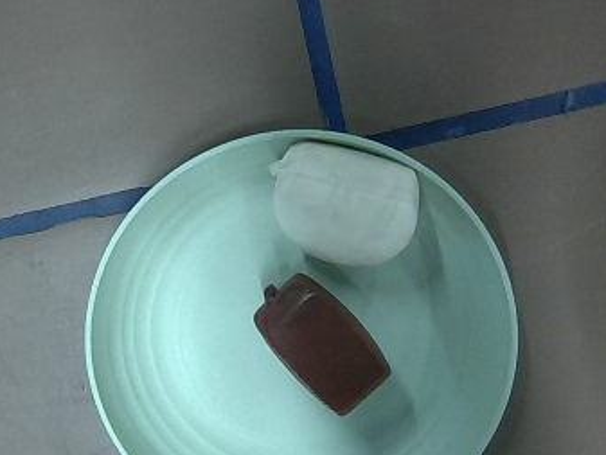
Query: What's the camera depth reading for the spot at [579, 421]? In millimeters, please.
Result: 425 millimeters.
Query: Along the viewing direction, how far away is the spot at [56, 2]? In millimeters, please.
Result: 383 millimeters.
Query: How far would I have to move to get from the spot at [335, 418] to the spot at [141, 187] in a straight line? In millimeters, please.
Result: 149 millimeters.
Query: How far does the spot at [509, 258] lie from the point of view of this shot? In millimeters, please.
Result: 411 millimeters.
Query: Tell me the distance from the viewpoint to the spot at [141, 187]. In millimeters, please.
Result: 398 millimeters.
